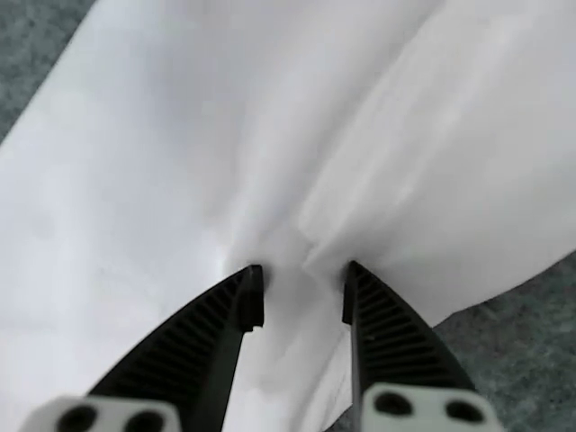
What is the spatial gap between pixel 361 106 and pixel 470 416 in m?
0.080

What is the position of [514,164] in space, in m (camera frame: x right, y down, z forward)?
(0.066, -0.013, 0.114)

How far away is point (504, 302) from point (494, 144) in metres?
0.053

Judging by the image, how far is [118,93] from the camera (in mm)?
117

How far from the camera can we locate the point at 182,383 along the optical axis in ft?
0.270

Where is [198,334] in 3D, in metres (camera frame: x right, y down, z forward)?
(-0.018, 0.029, 0.096)

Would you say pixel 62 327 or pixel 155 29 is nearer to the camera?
pixel 155 29

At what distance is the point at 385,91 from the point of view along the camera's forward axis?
0.377 ft

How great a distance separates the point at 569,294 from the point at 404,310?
0.069m

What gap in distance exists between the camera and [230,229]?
0.432 feet

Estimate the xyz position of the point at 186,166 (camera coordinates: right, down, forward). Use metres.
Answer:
(-0.028, -0.014, 0.128)

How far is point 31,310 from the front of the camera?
14.2cm

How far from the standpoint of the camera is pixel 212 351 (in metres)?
0.092

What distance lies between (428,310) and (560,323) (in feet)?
0.146

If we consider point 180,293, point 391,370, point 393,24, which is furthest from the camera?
point 180,293

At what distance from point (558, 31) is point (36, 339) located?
18.9 cm

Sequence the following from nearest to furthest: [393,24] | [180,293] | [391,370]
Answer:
1. [391,370]
2. [393,24]
3. [180,293]

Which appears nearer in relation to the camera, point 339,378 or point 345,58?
point 345,58

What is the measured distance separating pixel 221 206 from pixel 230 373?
0.164ft

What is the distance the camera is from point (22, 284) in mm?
138

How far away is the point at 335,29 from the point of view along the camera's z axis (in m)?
0.111

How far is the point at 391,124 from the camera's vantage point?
11.6 cm
